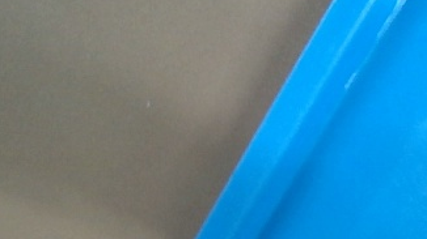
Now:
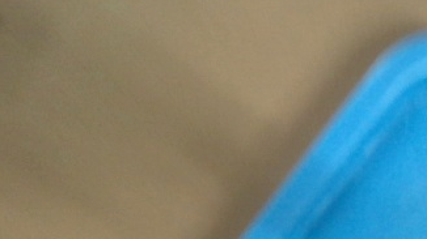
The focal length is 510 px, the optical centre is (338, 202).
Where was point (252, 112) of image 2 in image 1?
[244, 3]
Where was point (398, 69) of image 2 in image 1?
out of view
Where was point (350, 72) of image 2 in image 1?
out of view
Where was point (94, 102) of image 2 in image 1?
[70, 12]
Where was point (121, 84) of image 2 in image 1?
out of view
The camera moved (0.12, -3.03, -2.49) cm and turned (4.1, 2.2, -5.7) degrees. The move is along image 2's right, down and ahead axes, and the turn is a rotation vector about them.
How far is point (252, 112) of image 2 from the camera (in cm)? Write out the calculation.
In image 1: (244, 3)
Lens distortion: small
Corrected for the turn = (244, 3) rotated by (-4.1, -2.2, 5.7) degrees = (244, 34)
Shift in y = 34 − 112 = -78 px
Pixels from centre = 34 − 202 = -168 px
Depth = (focal length × move down − pixels from centre × move ahead) ÷ shift = (510 × (-3.03) − (-168) × (-2.49)) ÷ (-78) = (-1545.3 − 418.32) ÷ (-78) = -1963.62 ÷ (-78) = 25.2 cm
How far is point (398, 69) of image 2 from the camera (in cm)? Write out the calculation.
In image 1: out of view, so can't triangulate
Depth ≈ 20.7 cm
